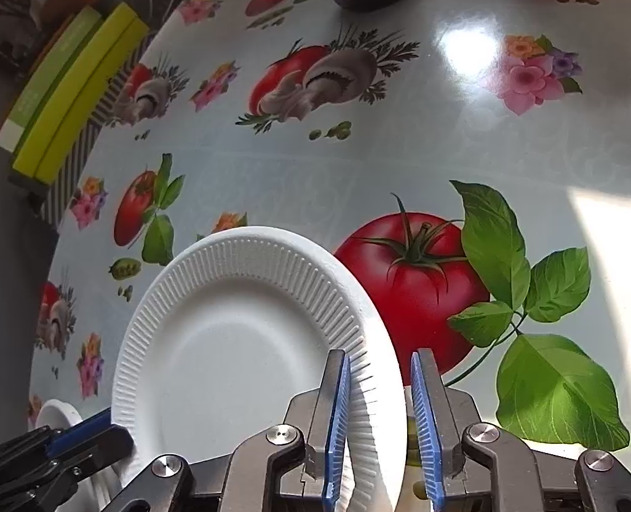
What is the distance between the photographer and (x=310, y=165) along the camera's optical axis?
7.47 inches

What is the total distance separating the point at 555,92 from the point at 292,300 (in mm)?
146

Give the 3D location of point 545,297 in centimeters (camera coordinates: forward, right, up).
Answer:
(10.8, 7.6, -1.4)

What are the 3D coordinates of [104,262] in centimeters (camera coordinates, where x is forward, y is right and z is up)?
(29.5, -18.6, -0.5)

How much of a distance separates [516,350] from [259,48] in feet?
0.946

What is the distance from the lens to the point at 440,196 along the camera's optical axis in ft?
0.470

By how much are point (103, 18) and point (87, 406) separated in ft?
1.694

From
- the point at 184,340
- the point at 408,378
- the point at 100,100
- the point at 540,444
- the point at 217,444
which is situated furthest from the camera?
the point at 100,100

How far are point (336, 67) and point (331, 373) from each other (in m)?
0.183

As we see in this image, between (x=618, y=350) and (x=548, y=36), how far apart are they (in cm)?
15.4

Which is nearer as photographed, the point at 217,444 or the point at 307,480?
the point at 307,480

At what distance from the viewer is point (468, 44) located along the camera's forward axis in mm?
165

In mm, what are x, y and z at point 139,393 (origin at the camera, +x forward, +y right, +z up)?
(190, -103, -76)

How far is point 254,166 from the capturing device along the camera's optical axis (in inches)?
8.46

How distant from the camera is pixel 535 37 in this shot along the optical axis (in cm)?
14.4

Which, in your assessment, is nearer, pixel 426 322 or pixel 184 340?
pixel 426 322

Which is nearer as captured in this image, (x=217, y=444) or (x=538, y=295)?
(x=538, y=295)

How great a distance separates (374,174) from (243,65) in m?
0.189

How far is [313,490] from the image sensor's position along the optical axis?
2.54 inches

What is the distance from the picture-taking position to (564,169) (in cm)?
11.8

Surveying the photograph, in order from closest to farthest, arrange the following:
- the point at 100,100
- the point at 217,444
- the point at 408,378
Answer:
the point at 408,378
the point at 217,444
the point at 100,100

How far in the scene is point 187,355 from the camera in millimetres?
185

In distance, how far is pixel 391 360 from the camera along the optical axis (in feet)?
0.379
